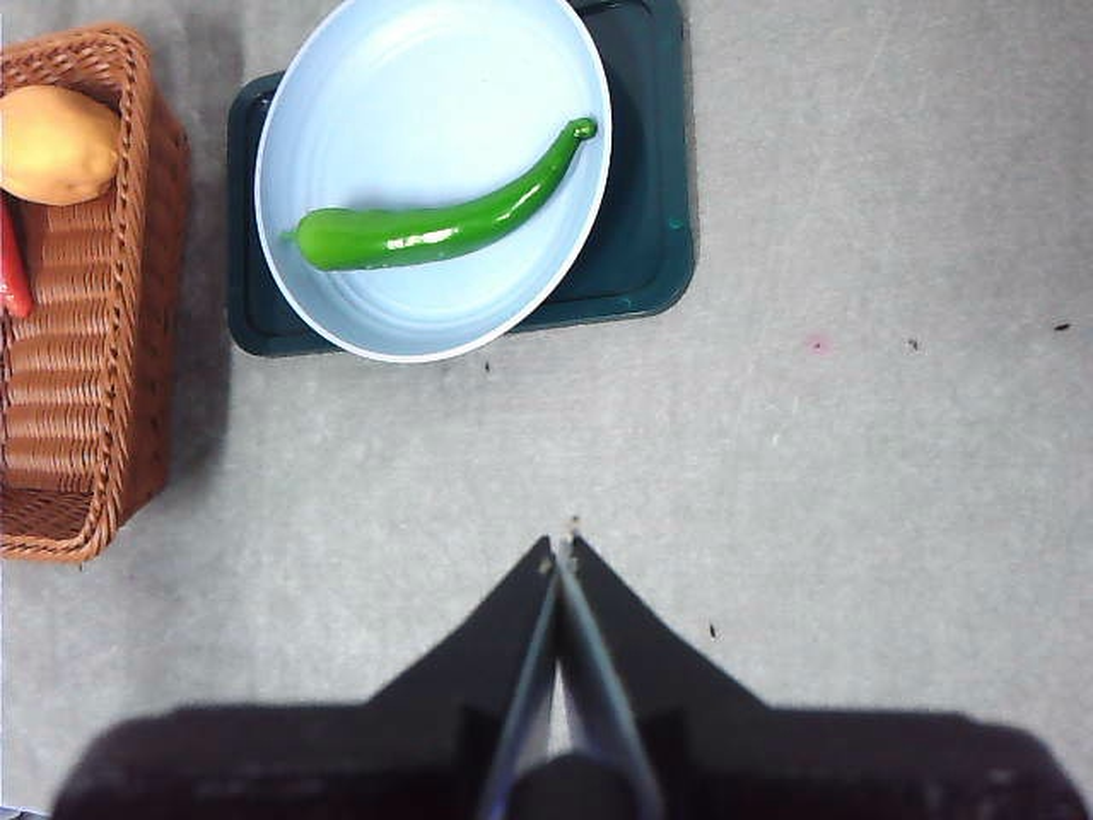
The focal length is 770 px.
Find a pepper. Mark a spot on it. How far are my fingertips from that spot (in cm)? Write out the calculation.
Where the fingertips would meet: pixel (559, 556), depth ~ 13.4 cm
Pepper: pixel (443, 228), depth ~ 36.7 cm
Forward = object depth - fingertip depth = 36.7 - 13.4 = 23.3 cm
Right of the fingertips ~ -5.6 cm
Down from the fingertips ~ -11.2 cm
Straight-line distance = sqrt(forward**2 + right**2 + down**2) = sqrt(23.3**2 + (-5.6)**2 + (-11.2)**2) = 26.5 cm
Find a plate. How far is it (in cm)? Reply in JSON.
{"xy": [427, 87], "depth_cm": 40.3}
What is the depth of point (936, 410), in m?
0.315
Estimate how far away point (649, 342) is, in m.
0.361
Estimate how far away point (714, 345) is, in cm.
35.0
